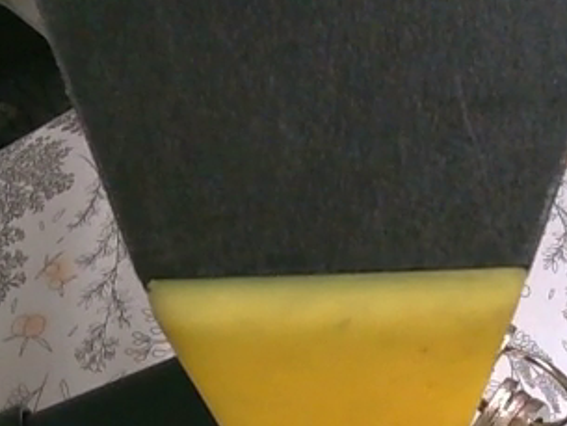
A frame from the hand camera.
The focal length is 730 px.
1. Estimate depth: the spot at pixel (151, 121). I need it in inches. No need to be exact. Digits only.
3
2. Would the spot at pixel (385, 257) be more than 5.1 in from the camera in this shot? Return a boolean.
False
3. please estimate depth for the spot at pixel (218, 239)
I need it in inches. No need to be exact. Digits only.
3
4. is the spot at pixel (491, 77) closer than 2 in to the camera
Return a boolean.
False
5. dist the spot at pixel (218, 239) to the spot at pixel (491, 77) (inches)? No need to be exact. Digits only.
1
